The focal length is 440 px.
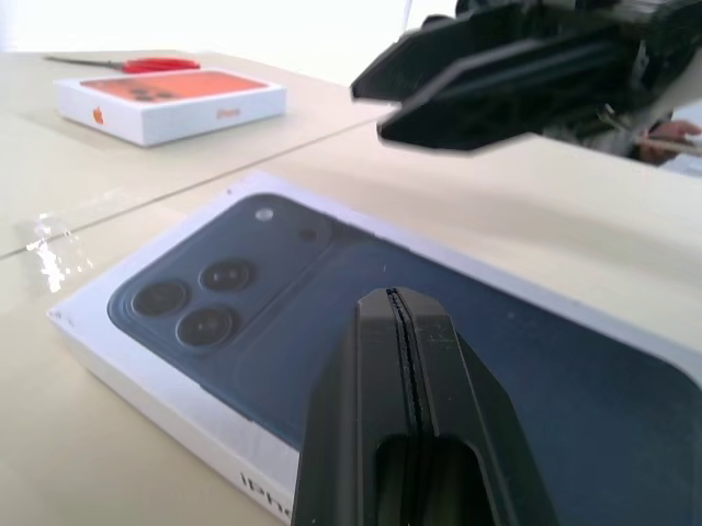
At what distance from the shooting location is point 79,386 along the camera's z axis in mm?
136

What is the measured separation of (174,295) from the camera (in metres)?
0.138

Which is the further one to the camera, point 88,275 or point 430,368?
point 88,275

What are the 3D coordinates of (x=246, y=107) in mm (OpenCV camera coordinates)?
(-96, -145, 396)

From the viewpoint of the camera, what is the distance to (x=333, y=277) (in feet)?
0.490

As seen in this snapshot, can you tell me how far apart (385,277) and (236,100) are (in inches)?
11.83

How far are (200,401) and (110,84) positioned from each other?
32.8 centimetres

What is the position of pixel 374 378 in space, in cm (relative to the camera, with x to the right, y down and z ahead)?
(0.3, 1.6, 6.2)

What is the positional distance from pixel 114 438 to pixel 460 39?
182mm

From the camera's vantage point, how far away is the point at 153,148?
317 mm

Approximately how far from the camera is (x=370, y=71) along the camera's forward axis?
158mm

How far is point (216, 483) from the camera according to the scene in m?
0.115

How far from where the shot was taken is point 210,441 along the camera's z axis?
10.6cm

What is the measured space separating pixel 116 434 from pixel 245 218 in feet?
0.282

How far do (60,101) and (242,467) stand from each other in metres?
0.354

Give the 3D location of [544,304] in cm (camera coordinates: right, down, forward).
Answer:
(6.3, 1.2, 14.0)

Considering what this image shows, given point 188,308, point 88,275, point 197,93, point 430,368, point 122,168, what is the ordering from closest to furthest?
point 430,368
point 188,308
point 88,275
point 122,168
point 197,93

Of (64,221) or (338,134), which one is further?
(338,134)

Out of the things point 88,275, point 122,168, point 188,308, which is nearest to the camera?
point 188,308

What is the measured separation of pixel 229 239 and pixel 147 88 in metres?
0.261

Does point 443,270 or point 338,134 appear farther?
point 338,134

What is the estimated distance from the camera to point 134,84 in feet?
1.153

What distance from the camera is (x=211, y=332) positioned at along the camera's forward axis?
12.8 cm
